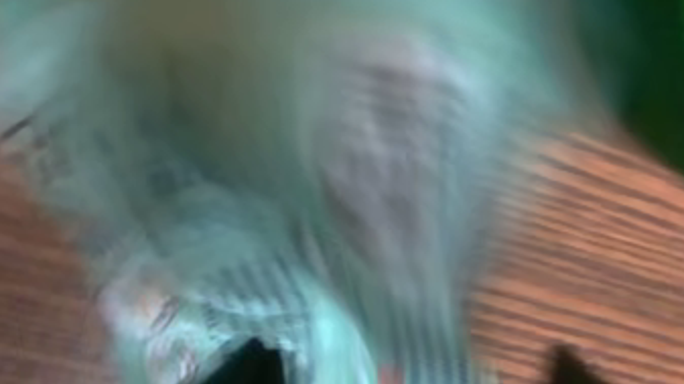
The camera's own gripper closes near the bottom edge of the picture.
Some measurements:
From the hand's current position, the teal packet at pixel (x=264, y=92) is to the left.
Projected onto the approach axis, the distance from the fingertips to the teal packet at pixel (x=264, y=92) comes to 4.3 cm.
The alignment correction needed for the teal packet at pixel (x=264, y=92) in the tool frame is 2.6 cm to the left and 2.7 cm up.
